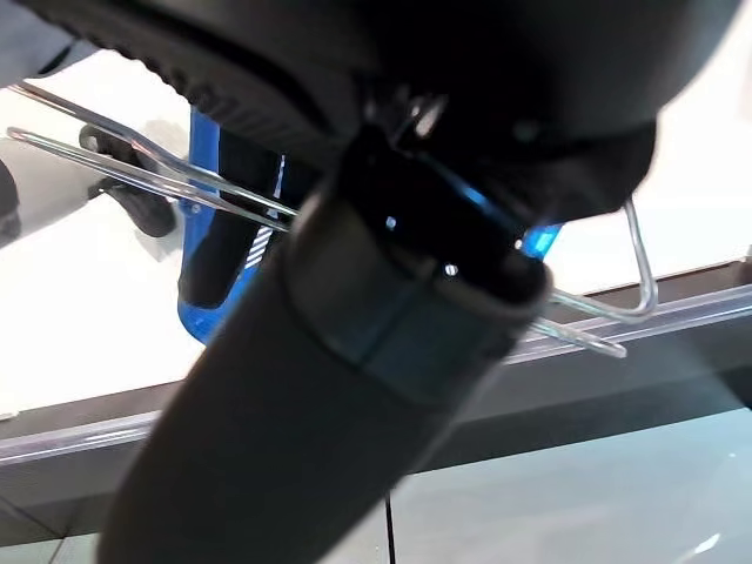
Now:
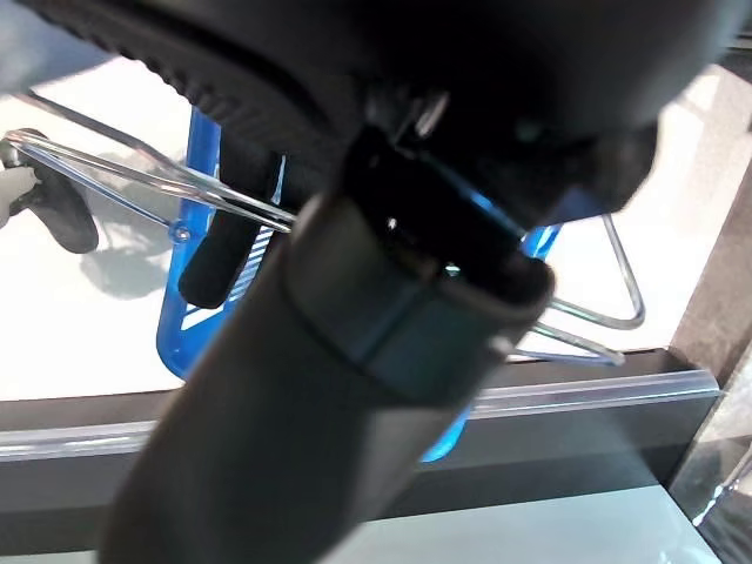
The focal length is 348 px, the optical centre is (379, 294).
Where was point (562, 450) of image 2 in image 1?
[630, 382]
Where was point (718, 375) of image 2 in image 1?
out of view
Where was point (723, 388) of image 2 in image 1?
out of view
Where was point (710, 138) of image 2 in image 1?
out of view
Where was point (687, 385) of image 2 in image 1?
out of view
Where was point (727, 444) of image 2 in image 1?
out of view
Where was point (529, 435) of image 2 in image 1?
[592, 369]
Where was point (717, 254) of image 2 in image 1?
out of view
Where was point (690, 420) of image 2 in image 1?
out of view
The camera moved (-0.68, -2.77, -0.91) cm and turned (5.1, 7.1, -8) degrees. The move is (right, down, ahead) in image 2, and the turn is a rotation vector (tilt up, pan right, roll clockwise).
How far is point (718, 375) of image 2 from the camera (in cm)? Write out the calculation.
Match in image 1: out of view, so can't triangulate
Depth ~ 61.4 cm
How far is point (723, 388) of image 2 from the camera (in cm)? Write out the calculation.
Match in image 1: out of view, so can't triangulate
Depth ~ 60.6 cm
